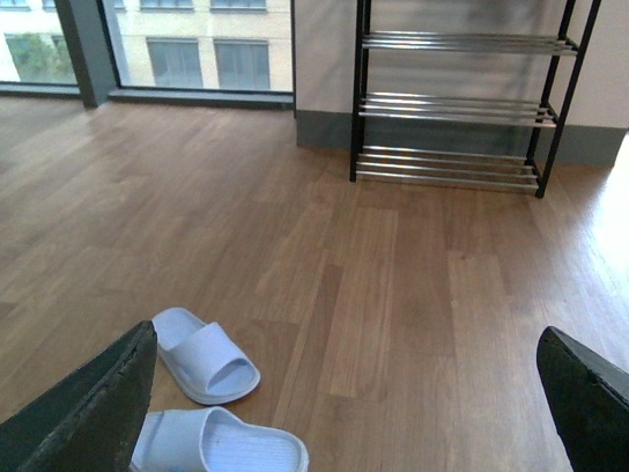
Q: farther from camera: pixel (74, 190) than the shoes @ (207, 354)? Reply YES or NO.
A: YES
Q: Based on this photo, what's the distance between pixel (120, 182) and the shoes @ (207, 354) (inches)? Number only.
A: 31.1
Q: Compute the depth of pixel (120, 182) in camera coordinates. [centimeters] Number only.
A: 128.4
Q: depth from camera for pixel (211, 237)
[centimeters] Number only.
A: 104.3
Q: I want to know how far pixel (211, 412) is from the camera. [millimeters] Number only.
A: 594
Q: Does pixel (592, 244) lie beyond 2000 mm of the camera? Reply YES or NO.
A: NO
